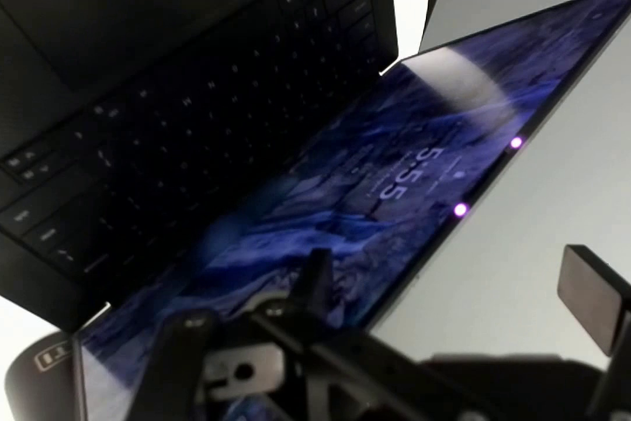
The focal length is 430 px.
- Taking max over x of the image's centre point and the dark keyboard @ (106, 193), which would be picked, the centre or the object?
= the centre
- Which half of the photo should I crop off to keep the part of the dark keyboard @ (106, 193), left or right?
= right
